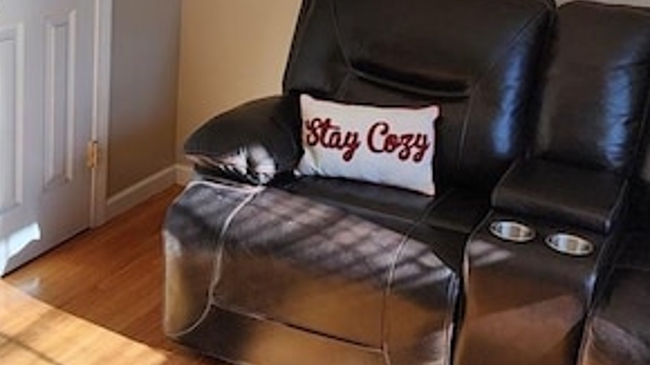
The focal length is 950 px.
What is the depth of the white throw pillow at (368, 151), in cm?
269.5
